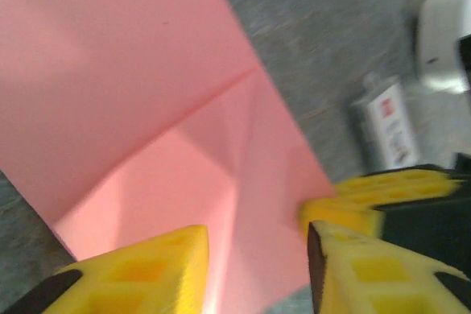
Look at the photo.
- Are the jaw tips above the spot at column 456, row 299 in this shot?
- yes
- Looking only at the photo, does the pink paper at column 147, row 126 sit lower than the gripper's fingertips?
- no
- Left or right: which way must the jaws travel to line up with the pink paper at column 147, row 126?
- left
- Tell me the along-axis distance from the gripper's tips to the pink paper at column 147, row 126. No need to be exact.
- roughly 4 centimetres
